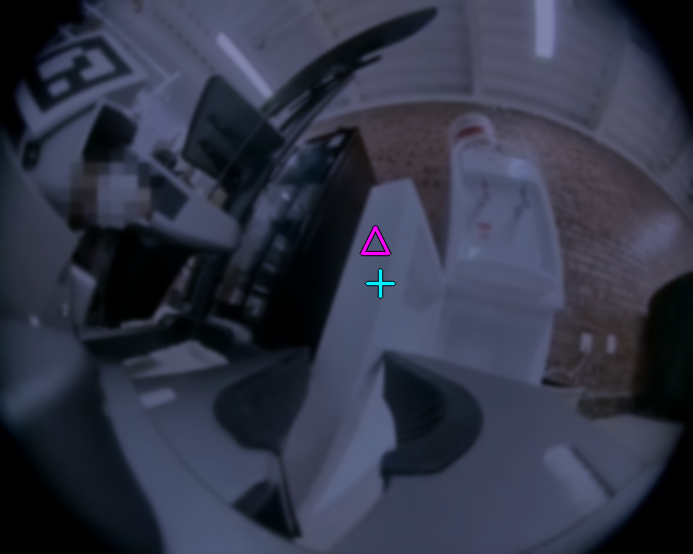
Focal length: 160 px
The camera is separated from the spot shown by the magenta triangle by 11.3 cm.
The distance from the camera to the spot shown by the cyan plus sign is 10.3 cm.
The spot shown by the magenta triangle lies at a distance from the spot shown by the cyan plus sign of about 3.1 cm.
